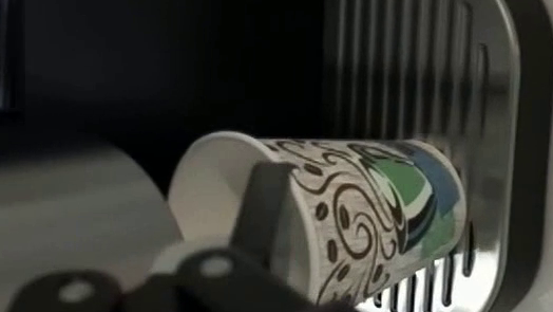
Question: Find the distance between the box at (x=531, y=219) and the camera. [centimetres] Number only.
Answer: can't see any box

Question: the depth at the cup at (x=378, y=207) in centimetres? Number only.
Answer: 30.3

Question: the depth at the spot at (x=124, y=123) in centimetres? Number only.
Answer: 33.5

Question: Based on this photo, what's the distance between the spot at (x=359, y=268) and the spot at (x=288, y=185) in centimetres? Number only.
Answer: 14.3

